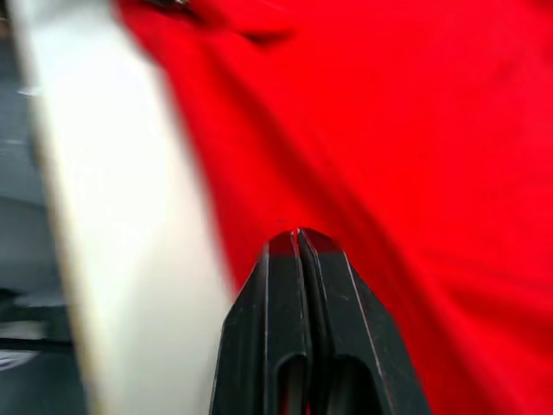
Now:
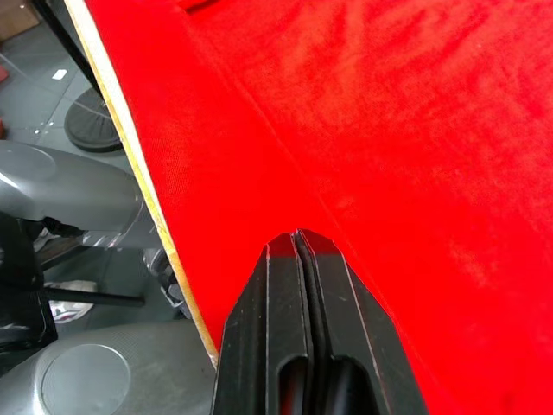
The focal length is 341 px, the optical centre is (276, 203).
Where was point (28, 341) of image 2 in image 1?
out of view
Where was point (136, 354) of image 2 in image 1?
out of view
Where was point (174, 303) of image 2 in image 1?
hidden
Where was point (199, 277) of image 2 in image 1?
moved
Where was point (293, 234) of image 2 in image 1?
on the gripper
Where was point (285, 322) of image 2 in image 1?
on the gripper
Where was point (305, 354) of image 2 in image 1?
on the gripper
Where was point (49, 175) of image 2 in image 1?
out of view
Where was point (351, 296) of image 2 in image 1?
on the gripper
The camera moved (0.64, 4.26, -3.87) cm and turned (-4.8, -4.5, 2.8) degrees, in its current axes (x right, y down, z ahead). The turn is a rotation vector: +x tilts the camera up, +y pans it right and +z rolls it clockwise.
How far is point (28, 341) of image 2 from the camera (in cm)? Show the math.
Match in image 1: out of view, so can't triangulate
Estimated depth ≈ 24.6 cm
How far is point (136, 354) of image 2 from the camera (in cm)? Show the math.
Match in image 1: out of view, so can't triangulate
Estimated depth ≈ 25.4 cm
